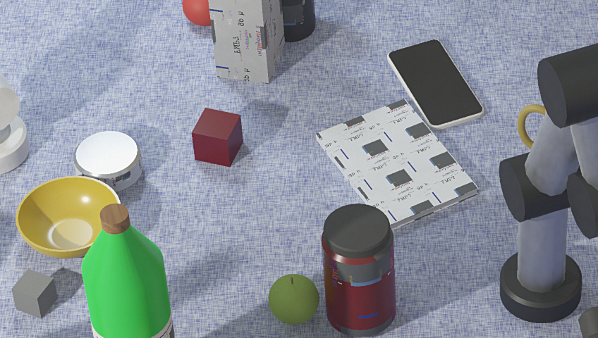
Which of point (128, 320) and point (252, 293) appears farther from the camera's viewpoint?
point (252, 293)

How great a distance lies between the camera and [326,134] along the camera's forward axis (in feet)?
8.974

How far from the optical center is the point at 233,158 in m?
2.724

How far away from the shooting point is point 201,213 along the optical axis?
8.743 feet

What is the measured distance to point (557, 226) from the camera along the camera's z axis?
2422 mm

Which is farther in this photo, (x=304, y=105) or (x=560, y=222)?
(x=304, y=105)

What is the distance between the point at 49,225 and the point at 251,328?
0.307 metres

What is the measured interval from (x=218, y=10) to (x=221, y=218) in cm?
28.3

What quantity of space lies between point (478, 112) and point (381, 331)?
1.268ft

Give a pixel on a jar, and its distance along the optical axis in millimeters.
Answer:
[359, 270], 2419 millimeters

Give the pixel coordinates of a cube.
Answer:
[217,137]

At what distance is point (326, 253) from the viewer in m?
2.430

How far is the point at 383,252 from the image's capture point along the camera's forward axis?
7.946ft

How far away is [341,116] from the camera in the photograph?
9.105 ft

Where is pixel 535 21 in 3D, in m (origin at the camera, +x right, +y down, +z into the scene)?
(0.317, -0.198, 2.886)

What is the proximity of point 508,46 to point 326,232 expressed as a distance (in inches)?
21.55

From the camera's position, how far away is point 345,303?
2465 millimetres

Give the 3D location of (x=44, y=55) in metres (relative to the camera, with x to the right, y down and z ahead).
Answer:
(-0.341, -0.152, 2.891)
